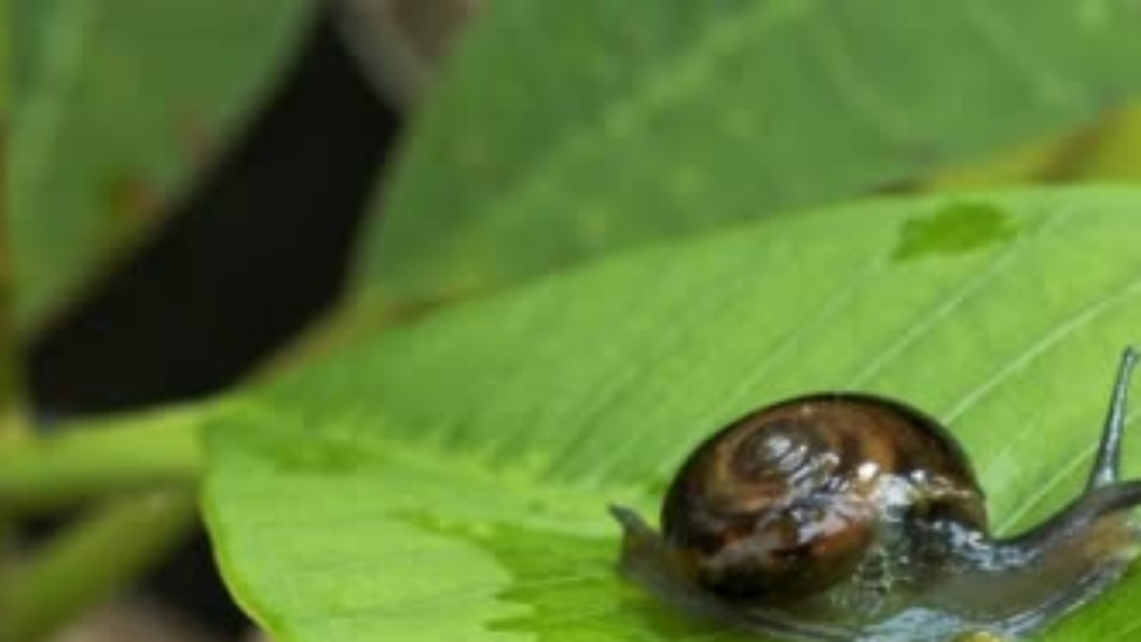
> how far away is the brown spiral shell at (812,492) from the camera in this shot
About 17.2 centimetres.
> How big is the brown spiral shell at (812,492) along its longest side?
About 1.5 centimetres.
